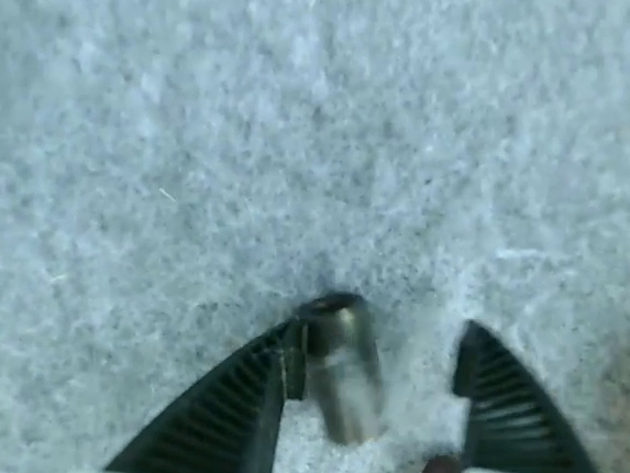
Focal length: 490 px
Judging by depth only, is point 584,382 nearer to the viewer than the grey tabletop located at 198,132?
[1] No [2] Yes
1
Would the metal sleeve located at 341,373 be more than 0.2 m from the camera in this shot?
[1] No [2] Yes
1
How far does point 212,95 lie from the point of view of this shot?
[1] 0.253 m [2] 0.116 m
2
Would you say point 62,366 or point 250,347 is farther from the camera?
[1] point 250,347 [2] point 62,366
2
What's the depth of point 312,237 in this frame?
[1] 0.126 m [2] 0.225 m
1
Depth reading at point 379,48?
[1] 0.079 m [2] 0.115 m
2
